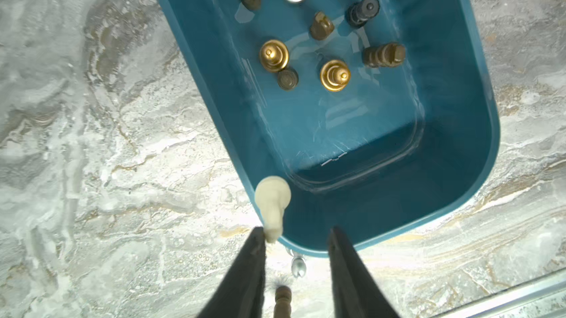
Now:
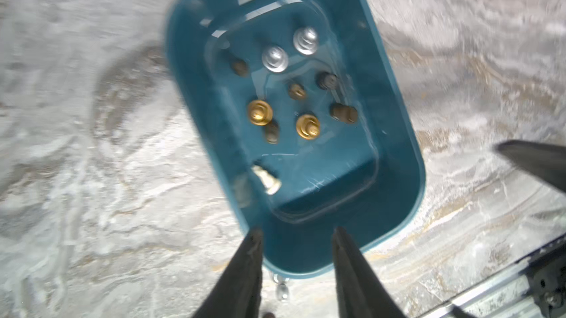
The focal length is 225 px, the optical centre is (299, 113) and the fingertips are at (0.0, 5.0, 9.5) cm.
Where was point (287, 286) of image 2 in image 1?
[304, 261]
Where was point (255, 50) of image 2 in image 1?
out of view
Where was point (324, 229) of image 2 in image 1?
[349, 201]
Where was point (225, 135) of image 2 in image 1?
[230, 82]
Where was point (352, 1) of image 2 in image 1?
out of view
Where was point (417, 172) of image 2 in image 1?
[488, 142]
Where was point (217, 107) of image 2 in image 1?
[219, 46]
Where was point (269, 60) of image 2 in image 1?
out of view
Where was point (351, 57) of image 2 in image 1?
out of view
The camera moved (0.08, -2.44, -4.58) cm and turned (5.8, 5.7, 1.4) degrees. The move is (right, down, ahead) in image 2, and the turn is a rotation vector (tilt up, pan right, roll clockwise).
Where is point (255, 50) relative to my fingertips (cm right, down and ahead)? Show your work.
Match in image 1: out of view, so can't triangulate
Estimated depth ≈ 23.2 cm
Right of the camera ≈ -4.5 cm
Down from the camera ≈ -6.1 cm
Offset = (right, down, depth) − fingertips = (-4.5, -6.1, 23.2) − (0.0, 5.0, 9.5) = (-4.5, -11.1, 13.7) cm
Between the fingers? no
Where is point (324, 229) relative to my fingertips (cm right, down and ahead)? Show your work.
Match in image 1: (349, 201)
Lens distortion: small
With the camera's turn undone = (349, 201) rotated by (-5.8, -5.7, -1.4) degrees = (330, 226)
Shift in x = 330 − 324 = 6 px, too small to triangulate
Estimated depth ≈ 22.8 cm
Right of the camera ≈ 2.6 cm
Down from the camera ≈ 11.1 cm
Offset = (right, down, depth) − fingertips = (2.6, 11.1, 22.8) − (0.0, 5.0, 9.5) = (2.6, 6.1, 13.3) cm
Between the fingers? no
